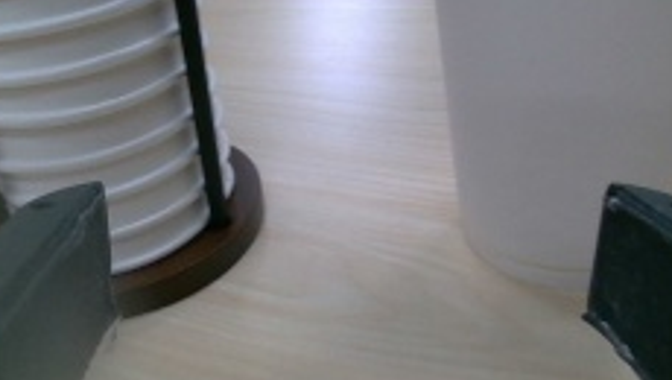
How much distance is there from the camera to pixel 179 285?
0.657 feet

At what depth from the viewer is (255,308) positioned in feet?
0.655

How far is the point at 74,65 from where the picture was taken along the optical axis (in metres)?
0.164

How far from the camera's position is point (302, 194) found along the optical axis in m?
0.253

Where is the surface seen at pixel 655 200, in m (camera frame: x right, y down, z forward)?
(0.045, 0.001, 0.092)

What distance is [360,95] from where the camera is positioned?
12.79 inches

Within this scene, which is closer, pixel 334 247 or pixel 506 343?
pixel 506 343

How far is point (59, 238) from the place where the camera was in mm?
80

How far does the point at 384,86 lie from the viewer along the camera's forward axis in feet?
1.088

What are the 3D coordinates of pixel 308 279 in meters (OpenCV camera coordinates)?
(-0.009, 0.029, 0.209)

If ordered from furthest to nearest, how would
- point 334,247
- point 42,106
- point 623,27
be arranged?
point 334,247, point 42,106, point 623,27

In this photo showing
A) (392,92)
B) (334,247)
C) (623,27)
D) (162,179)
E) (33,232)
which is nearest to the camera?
(33,232)

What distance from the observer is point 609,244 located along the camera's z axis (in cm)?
9.7

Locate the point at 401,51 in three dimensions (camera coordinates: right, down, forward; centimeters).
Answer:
(3.8, -8.1, 37.2)

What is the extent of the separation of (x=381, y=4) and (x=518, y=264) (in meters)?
0.294

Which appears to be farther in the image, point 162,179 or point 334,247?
point 334,247

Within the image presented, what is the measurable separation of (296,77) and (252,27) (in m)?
0.103

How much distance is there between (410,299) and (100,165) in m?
0.101

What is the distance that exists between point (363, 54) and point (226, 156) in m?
0.173

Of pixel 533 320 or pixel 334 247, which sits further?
pixel 334 247

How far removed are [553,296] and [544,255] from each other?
1.3 cm

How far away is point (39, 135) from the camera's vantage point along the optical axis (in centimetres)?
17.1

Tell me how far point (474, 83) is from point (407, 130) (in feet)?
0.392
